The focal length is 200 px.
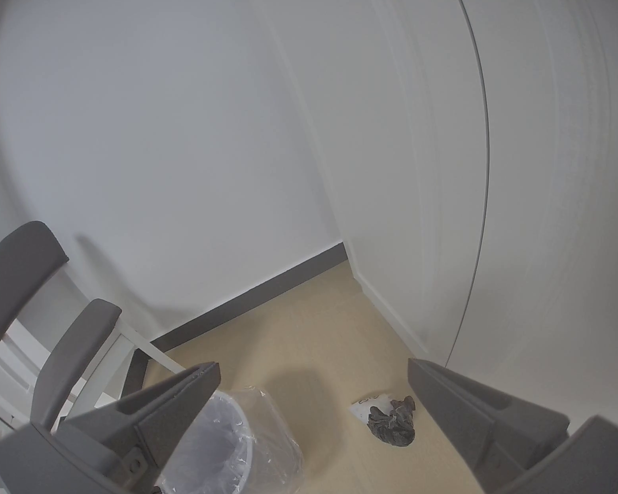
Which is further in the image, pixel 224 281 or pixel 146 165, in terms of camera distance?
pixel 224 281

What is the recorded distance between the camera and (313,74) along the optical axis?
0.25 metres

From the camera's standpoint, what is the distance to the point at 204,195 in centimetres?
58.1

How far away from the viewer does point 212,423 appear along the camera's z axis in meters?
0.30

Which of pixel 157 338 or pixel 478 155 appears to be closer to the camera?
pixel 478 155

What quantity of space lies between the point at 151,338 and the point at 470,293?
107.9 cm

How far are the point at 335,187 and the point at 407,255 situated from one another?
8.22 inches

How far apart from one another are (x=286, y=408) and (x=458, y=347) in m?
0.46

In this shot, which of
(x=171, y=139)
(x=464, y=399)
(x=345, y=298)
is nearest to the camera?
(x=464, y=399)

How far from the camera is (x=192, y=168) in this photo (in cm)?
53.7

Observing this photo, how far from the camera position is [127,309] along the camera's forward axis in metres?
0.63

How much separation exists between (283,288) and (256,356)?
28.5 centimetres

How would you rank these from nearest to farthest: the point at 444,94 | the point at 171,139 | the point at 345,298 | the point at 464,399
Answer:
the point at 464,399
the point at 444,94
the point at 171,139
the point at 345,298

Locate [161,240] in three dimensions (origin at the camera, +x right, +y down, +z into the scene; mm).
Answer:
(-489, -27, 588)

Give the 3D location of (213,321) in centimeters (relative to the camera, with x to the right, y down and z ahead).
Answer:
(-40.0, 30.6, 77.5)

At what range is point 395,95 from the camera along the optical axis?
0.15 metres

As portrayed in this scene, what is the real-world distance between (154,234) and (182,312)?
33.7cm

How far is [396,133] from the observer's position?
177 mm

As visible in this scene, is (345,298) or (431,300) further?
(345,298)

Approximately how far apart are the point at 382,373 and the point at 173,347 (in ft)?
2.90

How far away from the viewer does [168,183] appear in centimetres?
53.0

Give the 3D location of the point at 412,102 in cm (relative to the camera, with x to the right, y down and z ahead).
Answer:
(8.3, -11.9, 13.6)

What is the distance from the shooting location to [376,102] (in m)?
0.18
